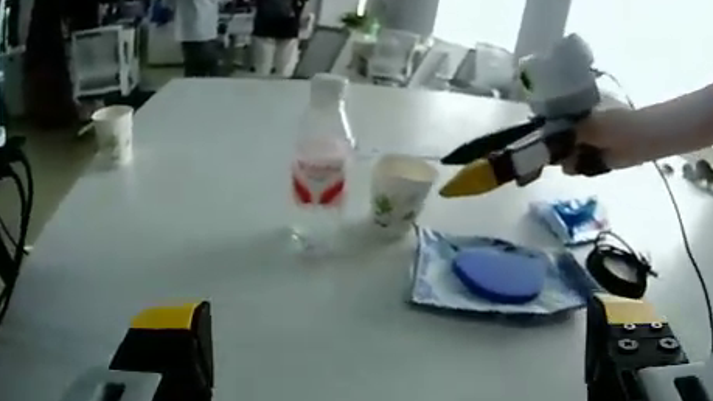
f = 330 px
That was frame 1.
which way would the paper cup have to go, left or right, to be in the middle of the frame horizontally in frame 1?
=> right
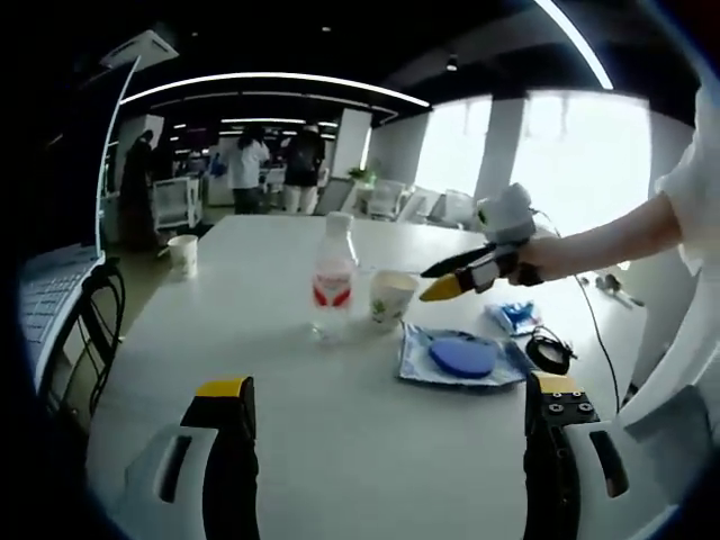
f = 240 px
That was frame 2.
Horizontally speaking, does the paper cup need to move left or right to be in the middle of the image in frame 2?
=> right
